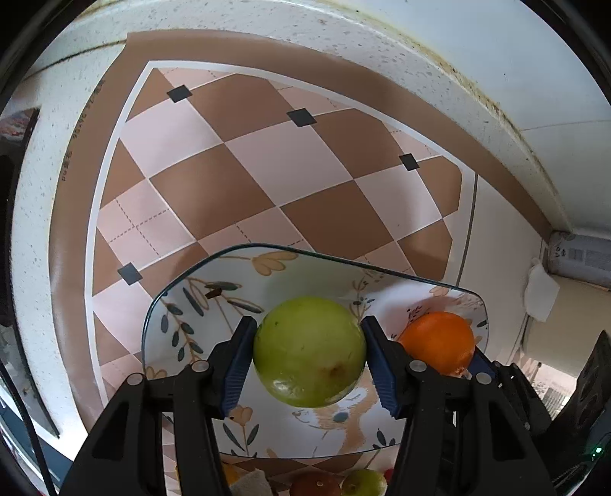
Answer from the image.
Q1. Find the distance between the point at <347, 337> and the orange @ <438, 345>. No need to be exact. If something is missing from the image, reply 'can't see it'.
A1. 7 centimetres

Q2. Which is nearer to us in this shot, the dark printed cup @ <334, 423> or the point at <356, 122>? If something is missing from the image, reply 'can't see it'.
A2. can't see it

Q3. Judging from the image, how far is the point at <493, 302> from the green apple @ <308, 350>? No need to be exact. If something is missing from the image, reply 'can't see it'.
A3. 24 centimetres

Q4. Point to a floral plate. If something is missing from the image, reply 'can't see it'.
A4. <214, 282>

